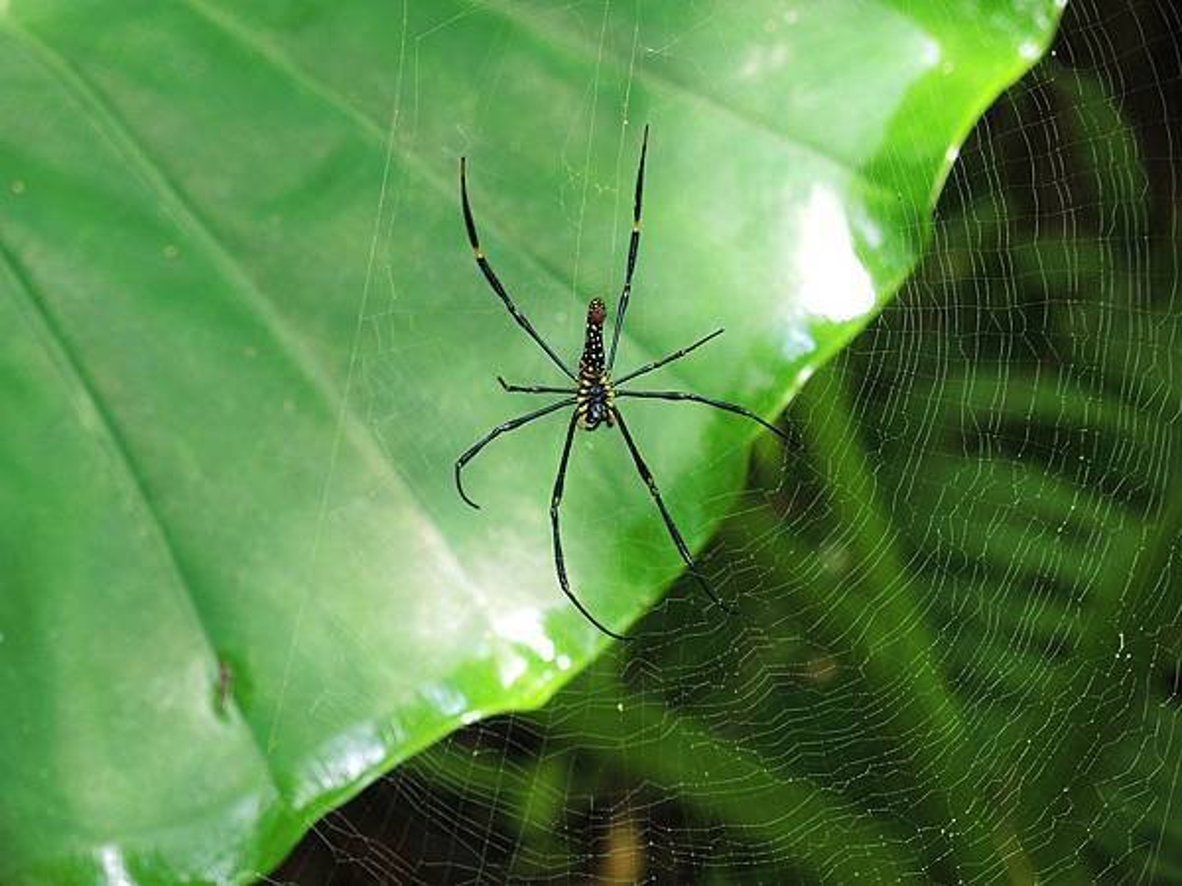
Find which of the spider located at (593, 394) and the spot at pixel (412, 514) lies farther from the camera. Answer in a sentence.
My answer is the spider located at (593, 394).
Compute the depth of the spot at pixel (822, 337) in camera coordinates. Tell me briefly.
Somewhere near 18.1 in.
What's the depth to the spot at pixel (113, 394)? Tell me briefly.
Roughly 18.3 in.
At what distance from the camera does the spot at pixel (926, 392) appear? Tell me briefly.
Roughly 26.2 in.
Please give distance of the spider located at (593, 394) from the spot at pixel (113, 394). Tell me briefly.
roughly 5.9 in
